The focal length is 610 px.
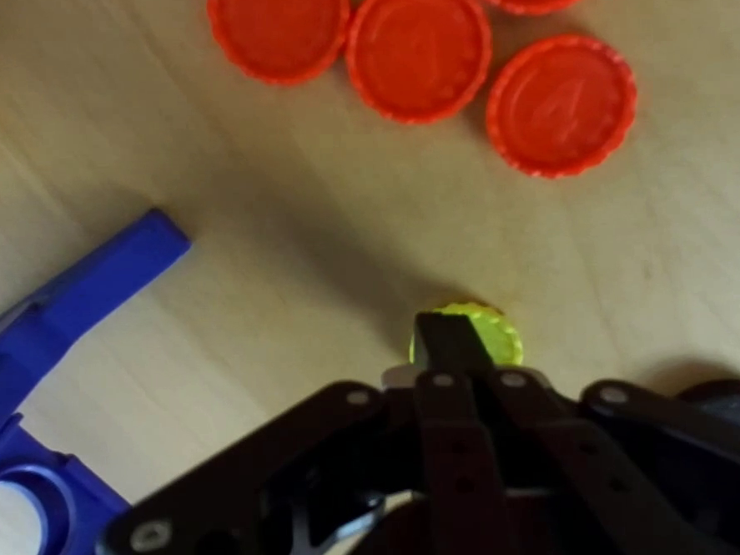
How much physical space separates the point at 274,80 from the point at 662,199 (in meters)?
0.10

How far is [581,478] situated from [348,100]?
0.324 ft

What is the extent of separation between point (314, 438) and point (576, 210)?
3.60 inches

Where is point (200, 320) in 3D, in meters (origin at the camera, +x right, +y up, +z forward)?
(-0.053, -0.013, 0.189)

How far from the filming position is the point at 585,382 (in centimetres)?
18.5

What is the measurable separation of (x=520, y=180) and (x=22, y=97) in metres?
0.13

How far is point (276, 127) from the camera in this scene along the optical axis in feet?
0.51

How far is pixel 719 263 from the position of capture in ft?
0.53

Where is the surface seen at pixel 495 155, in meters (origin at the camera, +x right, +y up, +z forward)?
(0.031, 0.030, 0.152)

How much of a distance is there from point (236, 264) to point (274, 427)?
0.08m

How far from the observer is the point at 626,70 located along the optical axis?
0.436 feet

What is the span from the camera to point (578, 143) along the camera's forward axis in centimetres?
14.2

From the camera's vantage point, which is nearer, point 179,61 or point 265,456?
point 265,456

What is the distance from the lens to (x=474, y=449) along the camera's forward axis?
9.8cm

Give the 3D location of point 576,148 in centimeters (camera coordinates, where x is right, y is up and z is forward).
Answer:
(4.7, 3.0, 14.3)

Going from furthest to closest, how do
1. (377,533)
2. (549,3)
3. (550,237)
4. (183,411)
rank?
(183,411) → (550,237) → (549,3) → (377,533)

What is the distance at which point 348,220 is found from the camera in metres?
0.17

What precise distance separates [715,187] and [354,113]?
0.288 ft

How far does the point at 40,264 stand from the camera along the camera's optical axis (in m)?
0.18

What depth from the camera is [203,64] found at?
0.15m

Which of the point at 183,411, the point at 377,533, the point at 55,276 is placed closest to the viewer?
the point at 377,533

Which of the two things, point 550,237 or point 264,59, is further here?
point 550,237

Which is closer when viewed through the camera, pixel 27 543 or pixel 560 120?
pixel 560 120
